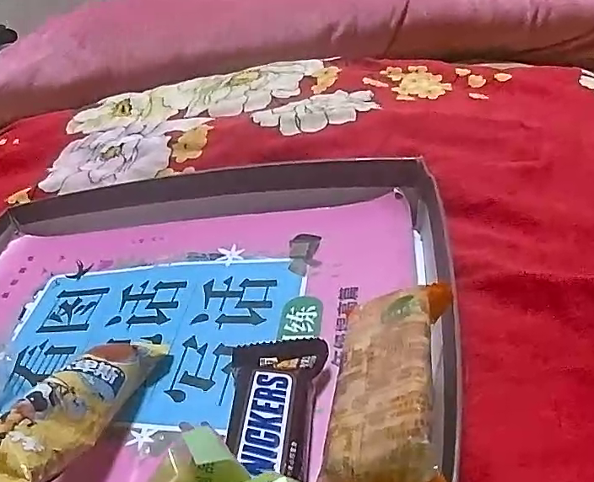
The camera depth at pixel (369, 202) is 31.1 centimeters.
The camera depth at pixel (74, 437) is 16.6 centimeters.
The camera depth at pixel (67, 254) is 33.3 centimeters.
The camera depth at pixel (99, 13) is 74.2 centimeters.
